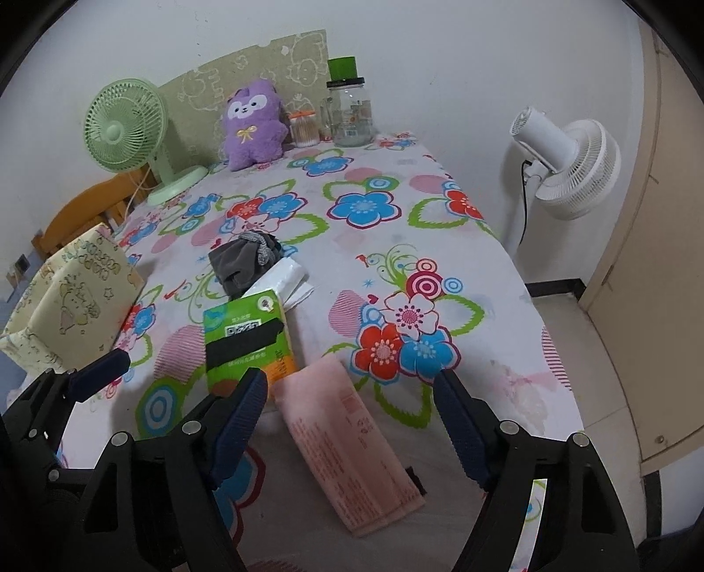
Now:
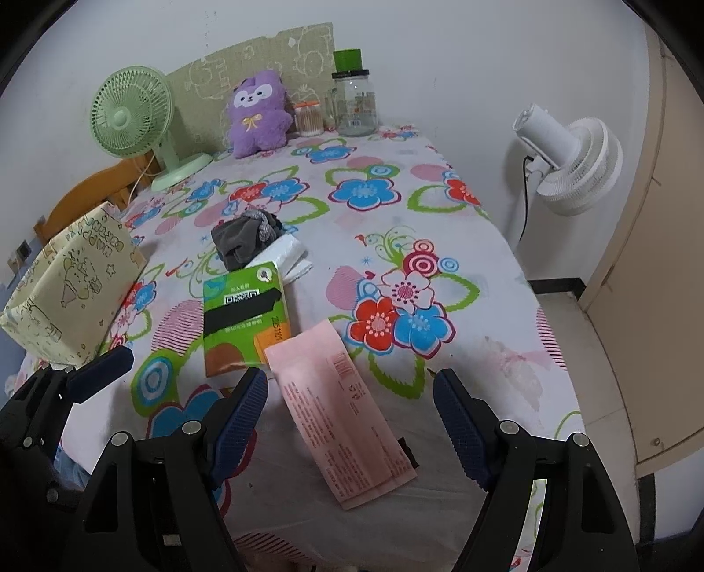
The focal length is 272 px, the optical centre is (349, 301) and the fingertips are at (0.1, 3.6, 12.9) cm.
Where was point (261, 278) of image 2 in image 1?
[262, 308]
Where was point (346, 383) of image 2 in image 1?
[354, 417]
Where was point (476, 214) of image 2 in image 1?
[478, 228]
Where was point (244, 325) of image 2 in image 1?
[247, 359]
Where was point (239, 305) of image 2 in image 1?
[241, 336]
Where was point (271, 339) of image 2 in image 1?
[276, 373]
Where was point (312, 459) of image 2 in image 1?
[321, 491]
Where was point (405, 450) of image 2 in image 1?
[413, 479]
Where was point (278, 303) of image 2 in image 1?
[281, 335]
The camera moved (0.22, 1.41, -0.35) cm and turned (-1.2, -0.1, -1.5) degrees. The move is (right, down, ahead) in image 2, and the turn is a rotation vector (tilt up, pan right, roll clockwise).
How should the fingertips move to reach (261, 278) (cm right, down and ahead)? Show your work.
In image 1: (262, 308)
Lens distortion: small
Without the rotation = (262, 308) rotated by (1.2, 0.1, 1.5) degrees = (262, 300)
Parallax in y = 300 - 278 = 22 px
Pixels from centre = 300 - 301 = -1 px
Depth = (focal length · move down - pixels from centre · move ahead) / parallax = (272 · 1.41 - (-1) · (-0.35)) / 22 = (383.52 - 0.35) / 22 = 383.17 / 22 = 17.4 cm
Right of the camera ≈ -5.9 cm
Down from the camera ≈ -1.5 cm
Offset = (right, down, depth) - fingertips = (-5.9, -1.5, 17.4) - (0.1, 3.6, 12.9) = (-6.0, -5.1, 4.5) cm
Between the fingers? no
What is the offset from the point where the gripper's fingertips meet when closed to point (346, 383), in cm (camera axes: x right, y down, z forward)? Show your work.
In image 1: (354, 417)
Lens distortion: too large to triangulate
Estimated depth ≈ 11.1 cm
Right of the camera = (x - centre x) · depth / focal length = (346 - 349) · 11.1 / 272 = -0.1 cm
Down from the camera = (y - centre y) · depth / focal length = (383 - 301) · 11.1 / 272 = 3.3 cm
Offset = (right, down, depth) - fingertips = (-0.1, 3.3, 11.1) - (0.1, 3.6, 12.9) = (-0.2, -0.3, -1.8) cm
Between the fingers? yes
